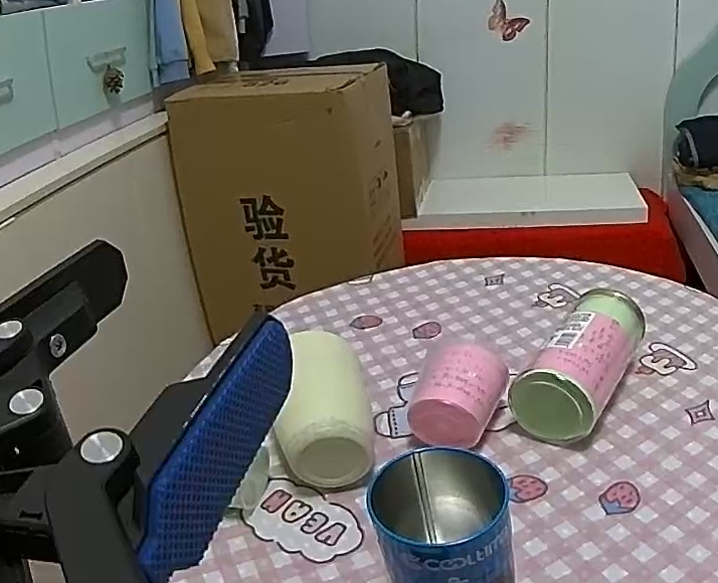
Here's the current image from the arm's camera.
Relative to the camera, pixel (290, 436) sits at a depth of 16.5 in.
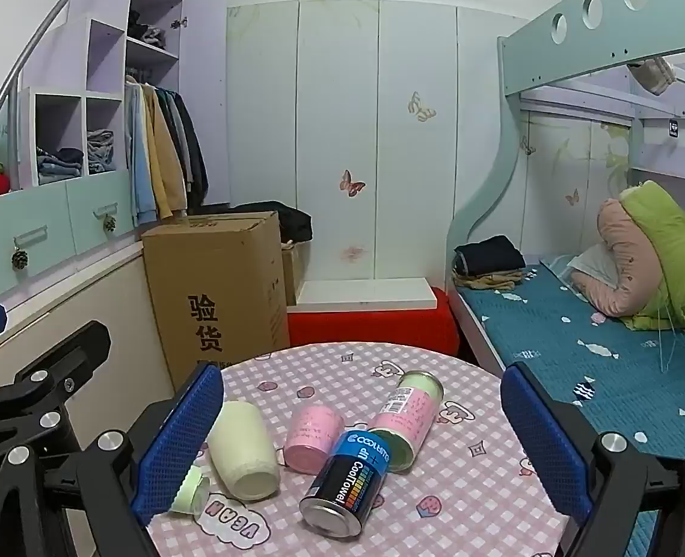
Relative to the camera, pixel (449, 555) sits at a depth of 11.1 in.
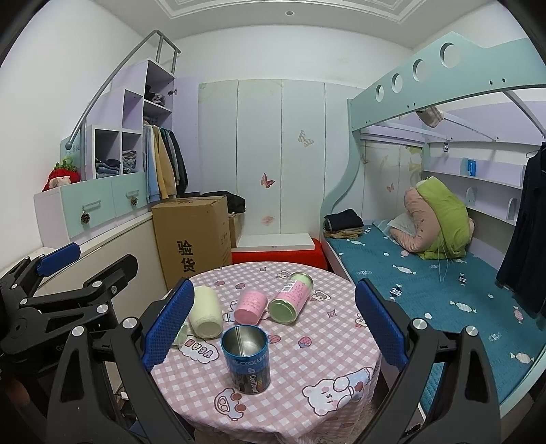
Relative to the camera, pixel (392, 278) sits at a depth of 41.6 in.
